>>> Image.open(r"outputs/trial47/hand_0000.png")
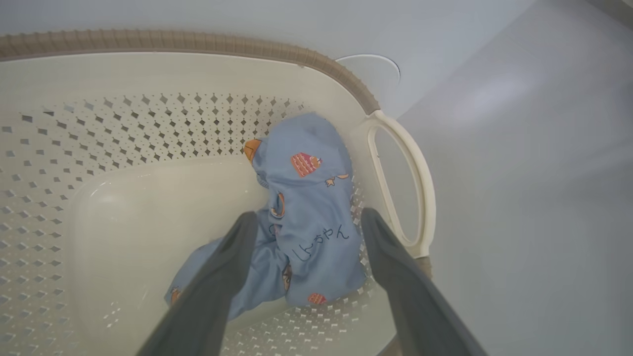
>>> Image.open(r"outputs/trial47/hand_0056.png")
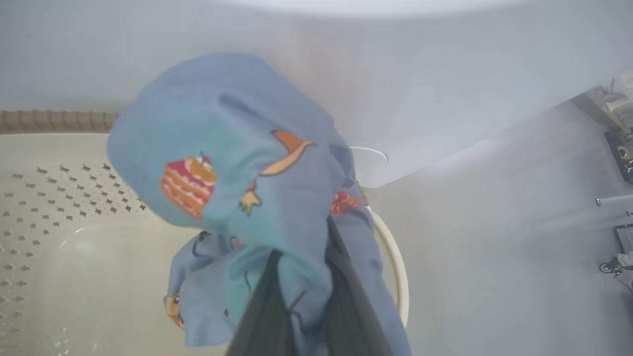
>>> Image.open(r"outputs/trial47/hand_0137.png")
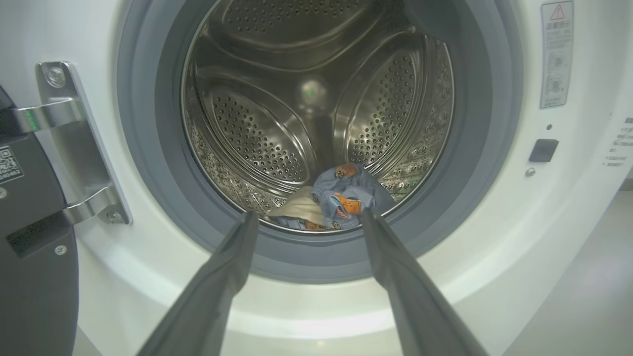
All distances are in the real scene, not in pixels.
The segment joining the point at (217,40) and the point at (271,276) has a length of 45.6 cm.
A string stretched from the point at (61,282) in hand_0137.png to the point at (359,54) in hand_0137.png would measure 53.2 cm.
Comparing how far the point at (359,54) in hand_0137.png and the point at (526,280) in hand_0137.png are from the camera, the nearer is the point at (526,280) in hand_0137.png.
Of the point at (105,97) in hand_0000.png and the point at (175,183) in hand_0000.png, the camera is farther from the point at (175,183) in hand_0000.png.
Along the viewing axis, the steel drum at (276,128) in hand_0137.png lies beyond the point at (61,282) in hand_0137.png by 37.0 cm.
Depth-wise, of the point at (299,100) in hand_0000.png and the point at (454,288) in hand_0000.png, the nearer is the point at (299,100) in hand_0000.png.
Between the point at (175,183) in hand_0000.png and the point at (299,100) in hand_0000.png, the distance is 16.7 cm.
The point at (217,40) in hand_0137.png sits 46.2 cm from the camera.
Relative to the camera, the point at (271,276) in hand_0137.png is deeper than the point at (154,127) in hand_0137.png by 8.8 cm.
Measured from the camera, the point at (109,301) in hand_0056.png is 21.6 cm away.
